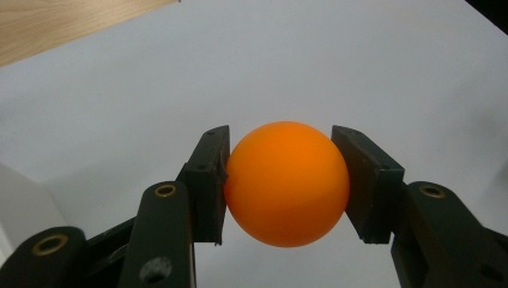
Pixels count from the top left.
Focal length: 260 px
the orange ball at <286, 189> width ... 43 millimeters
